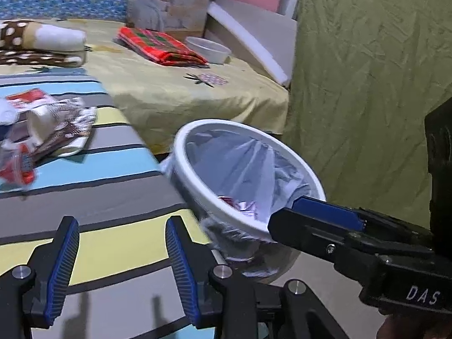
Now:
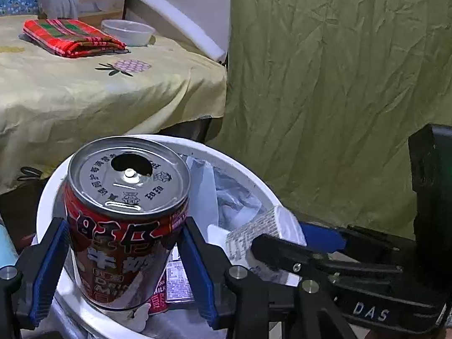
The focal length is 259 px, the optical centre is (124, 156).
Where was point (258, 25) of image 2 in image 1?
[318, 56]
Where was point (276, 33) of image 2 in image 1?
[332, 65]
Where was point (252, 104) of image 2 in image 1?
[307, 126]
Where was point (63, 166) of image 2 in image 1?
[185, 127]
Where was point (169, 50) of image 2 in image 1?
[242, 70]
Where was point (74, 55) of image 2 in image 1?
[166, 63]
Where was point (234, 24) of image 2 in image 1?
[299, 53]
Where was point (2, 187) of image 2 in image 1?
hidden
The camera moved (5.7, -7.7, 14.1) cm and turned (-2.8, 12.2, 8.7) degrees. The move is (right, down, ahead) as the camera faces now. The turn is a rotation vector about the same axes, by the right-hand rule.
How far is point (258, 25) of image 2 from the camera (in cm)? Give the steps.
In image 1: (318, 56)
Lens distortion: too large to triangulate
Depth ≈ 75.6 cm
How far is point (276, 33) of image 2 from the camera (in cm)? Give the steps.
In image 1: (332, 65)
Lens distortion: too large to triangulate
Depth ≈ 72.6 cm
